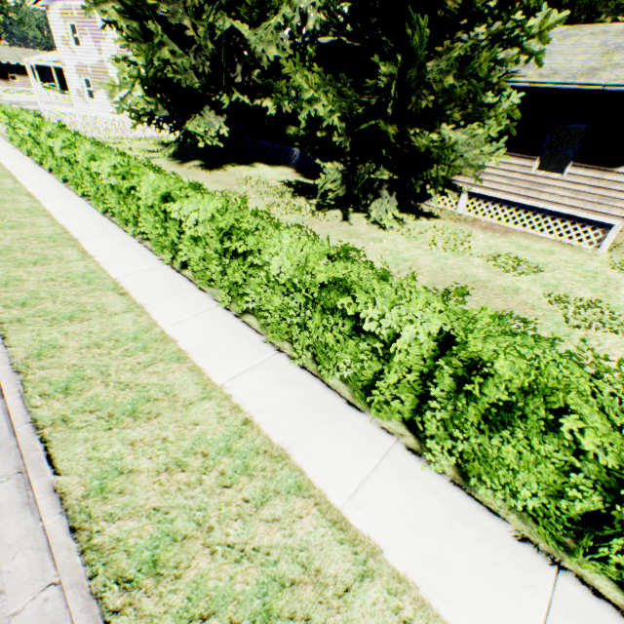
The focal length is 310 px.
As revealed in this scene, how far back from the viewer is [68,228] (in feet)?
28.1

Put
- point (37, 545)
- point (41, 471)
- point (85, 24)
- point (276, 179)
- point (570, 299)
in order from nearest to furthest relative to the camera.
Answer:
point (37, 545) < point (41, 471) < point (570, 299) < point (276, 179) < point (85, 24)

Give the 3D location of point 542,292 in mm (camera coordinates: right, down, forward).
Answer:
(5716, -471, 7734)

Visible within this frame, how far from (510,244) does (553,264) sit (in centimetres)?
159

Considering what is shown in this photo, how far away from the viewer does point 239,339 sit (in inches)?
208

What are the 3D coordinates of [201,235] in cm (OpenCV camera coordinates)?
(-205, -142, 579)

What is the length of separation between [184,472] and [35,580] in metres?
1.34

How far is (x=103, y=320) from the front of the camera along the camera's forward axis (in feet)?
17.8

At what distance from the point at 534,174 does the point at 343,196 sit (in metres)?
7.15

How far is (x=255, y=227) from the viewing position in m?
5.52

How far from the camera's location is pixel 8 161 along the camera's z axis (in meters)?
14.3

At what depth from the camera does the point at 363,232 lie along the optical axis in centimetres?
1043

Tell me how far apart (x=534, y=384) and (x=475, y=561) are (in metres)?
1.78

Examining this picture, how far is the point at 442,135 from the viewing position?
897cm

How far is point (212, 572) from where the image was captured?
2709mm

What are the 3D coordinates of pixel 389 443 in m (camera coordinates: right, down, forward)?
(0.97, 1.64, 3.89)

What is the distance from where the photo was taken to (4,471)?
11.1 feet

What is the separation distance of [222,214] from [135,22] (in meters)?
14.5

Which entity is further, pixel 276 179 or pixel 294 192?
pixel 276 179

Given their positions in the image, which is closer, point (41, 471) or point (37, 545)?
point (37, 545)

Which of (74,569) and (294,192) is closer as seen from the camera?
(74,569)

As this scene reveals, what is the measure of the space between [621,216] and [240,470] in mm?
13377

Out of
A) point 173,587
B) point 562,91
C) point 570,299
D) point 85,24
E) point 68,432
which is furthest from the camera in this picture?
point 85,24
